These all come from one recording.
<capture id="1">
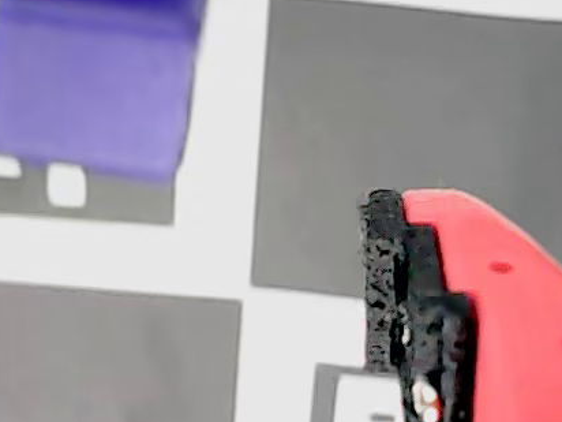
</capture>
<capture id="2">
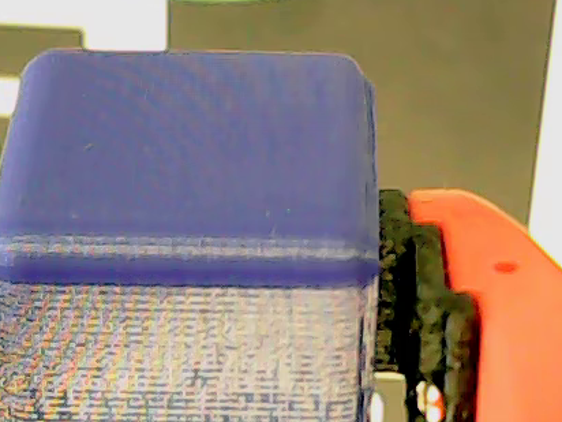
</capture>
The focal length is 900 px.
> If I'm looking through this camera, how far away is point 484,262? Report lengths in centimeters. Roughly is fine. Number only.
11
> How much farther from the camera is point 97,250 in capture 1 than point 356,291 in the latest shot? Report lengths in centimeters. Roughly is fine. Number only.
19
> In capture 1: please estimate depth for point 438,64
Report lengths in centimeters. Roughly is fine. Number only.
25
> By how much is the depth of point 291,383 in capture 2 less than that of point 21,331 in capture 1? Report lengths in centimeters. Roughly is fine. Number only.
20
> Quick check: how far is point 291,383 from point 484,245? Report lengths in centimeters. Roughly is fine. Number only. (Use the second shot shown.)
3
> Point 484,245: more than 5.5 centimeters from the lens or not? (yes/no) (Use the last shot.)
yes
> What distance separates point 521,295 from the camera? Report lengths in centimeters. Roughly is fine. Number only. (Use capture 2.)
10
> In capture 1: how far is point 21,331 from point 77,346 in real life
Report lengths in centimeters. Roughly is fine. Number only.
2
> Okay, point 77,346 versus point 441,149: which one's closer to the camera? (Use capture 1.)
point 441,149
